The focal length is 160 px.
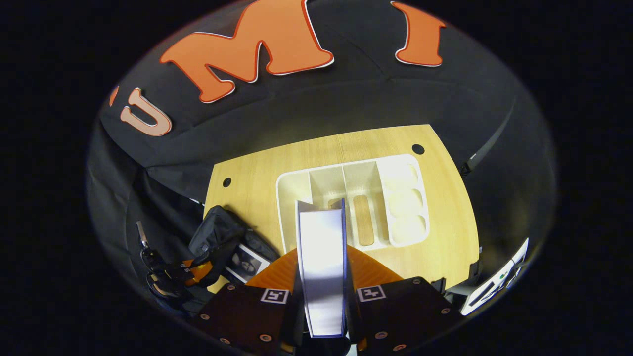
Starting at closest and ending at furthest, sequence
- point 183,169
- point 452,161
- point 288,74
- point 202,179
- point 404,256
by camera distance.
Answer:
1. point 288,74
2. point 404,256
3. point 452,161
4. point 183,169
5. point 202,179

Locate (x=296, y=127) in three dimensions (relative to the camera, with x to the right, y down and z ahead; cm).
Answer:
(-7.2, -22.1, 53.4)

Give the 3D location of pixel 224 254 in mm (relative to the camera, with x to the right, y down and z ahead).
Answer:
(-291, 259, 391)

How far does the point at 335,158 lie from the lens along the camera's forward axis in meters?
0.584

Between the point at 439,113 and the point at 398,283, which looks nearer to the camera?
the point at 398,283

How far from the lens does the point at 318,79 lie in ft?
1.045

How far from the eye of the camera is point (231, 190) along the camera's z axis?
0.653 metres

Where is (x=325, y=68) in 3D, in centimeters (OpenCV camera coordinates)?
(2.0, -30.2, 28.2)

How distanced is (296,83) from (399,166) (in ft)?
1.124

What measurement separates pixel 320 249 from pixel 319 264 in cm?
1.3

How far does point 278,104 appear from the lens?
39.9cm

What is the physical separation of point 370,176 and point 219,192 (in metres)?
0.666

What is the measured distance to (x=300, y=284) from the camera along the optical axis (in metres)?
0.085

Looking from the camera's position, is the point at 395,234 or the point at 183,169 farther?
the point at 183,169

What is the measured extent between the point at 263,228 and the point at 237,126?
0.421 m

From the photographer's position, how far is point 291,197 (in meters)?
0.457

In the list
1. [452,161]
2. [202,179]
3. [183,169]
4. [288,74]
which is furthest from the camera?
[202,179]

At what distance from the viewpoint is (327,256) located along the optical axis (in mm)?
102

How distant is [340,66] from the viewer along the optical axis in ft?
0.907

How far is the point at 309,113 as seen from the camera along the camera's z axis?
459 millimetres

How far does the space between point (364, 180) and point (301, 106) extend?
1.019ft

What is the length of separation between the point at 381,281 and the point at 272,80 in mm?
442
